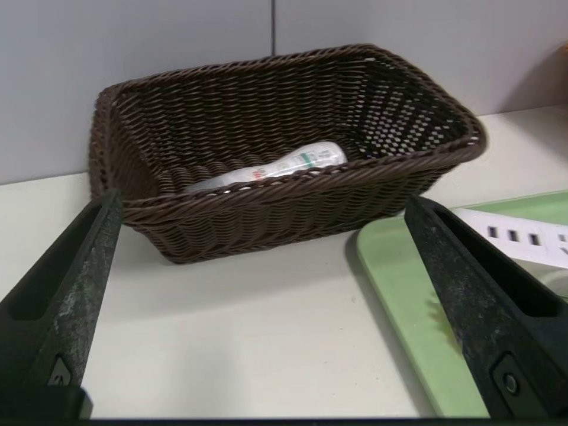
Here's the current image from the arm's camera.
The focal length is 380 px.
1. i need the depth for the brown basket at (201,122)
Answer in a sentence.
The range from the camera to the brown basket at (201,122) is 40.7 centimetres.
